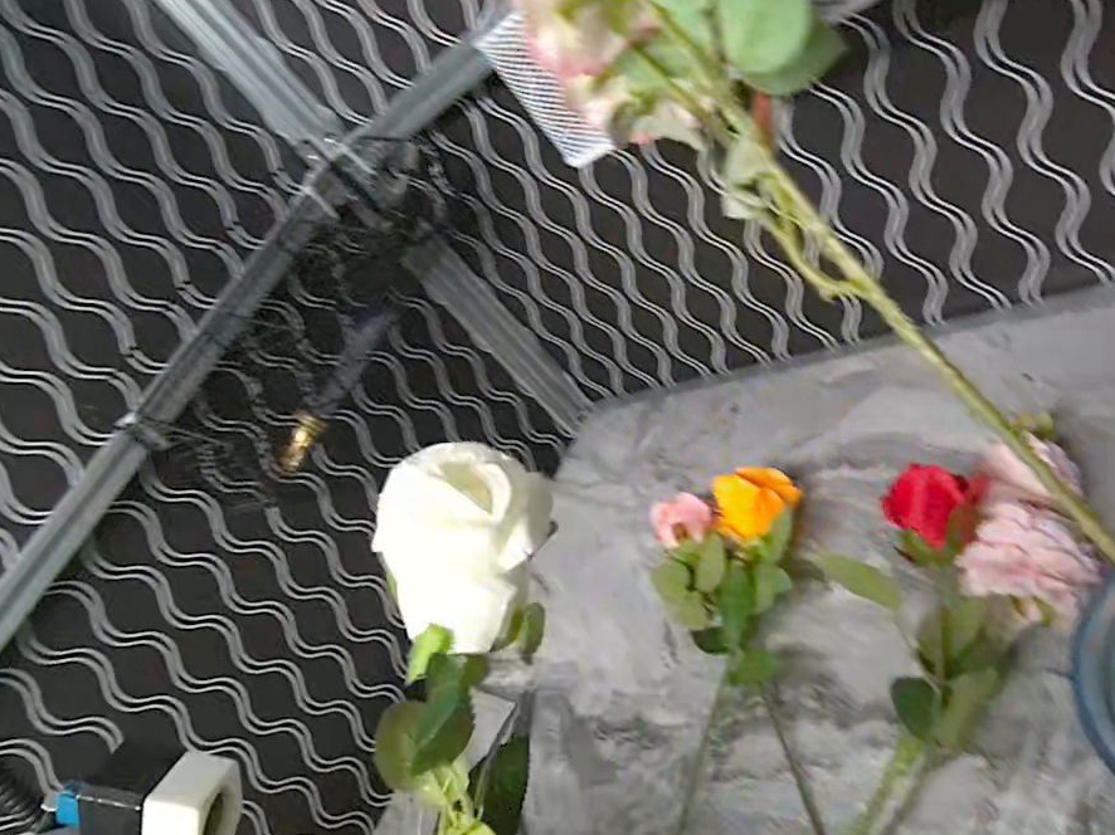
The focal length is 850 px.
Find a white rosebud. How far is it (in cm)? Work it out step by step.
Pixel: (437, 535)
Opposite edges: (377, 515), (526, 571)
Size in pixels = sqrt((526 - 377)^2 + (571 - 515)^2) = 159 px
Actual size ≈ 5.3 cm
Distance = focal length * actual size / size in pixels = 850 * 5.3 / 159 = 28.3 cm
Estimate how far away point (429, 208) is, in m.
0.927
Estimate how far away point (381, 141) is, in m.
0.861
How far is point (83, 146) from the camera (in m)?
0.778
